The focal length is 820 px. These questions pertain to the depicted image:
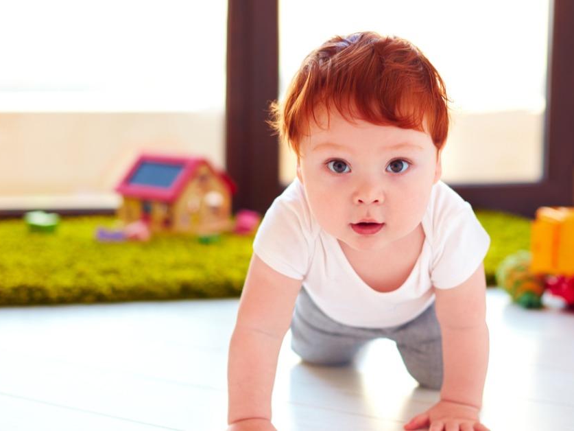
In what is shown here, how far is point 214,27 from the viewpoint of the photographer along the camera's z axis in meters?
2.51

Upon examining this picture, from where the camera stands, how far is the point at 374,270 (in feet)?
3.22

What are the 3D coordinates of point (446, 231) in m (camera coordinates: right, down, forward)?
(0.19, 0.02, 0.95)

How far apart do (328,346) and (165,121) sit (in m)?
2.13

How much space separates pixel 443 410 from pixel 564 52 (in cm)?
182

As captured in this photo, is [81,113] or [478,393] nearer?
[478,393]

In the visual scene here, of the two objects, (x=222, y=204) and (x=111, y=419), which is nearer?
(x=111, y=419)

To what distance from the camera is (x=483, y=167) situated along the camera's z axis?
2.95 metres

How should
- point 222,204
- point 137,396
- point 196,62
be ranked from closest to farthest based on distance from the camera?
point 137,396, point 222,204, point 196,62

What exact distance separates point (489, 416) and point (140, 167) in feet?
4.68

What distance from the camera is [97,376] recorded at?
112 cm

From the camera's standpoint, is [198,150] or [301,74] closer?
[301,74]

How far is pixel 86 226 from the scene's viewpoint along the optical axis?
2.22 metres

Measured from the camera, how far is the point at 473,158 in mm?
2947

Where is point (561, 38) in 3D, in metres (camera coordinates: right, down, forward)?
(0.83, -0.54, 2.46)

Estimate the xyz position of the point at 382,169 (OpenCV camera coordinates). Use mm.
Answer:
(98, -47, 845)

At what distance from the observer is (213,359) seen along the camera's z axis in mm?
1206

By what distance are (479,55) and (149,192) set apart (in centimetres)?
117

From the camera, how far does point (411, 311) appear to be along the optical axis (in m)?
1.05

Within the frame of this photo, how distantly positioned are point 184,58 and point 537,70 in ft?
3.79

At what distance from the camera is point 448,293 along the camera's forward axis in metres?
0.96

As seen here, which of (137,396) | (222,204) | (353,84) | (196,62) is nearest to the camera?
(353,84)

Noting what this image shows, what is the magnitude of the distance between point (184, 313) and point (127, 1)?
5.31ft
